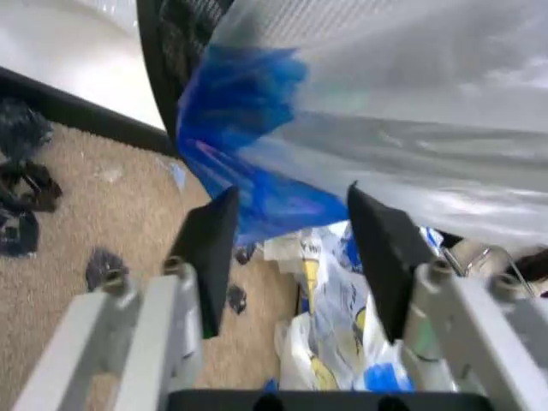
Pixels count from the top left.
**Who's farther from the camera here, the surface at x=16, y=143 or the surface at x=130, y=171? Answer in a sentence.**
From the camera's viewpoint, the farther of the surface at x=16, y=143 and the surface at x=130, y=171 is the surface at x=130, y=171.

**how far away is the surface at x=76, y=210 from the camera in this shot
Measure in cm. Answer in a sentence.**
Looking through the camera, the surface at x=76, y=210 is about 41.0cm away.

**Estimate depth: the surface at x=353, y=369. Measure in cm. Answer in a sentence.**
The camera sees the surface at x=353, y=369 at a depth of 69.1cm.

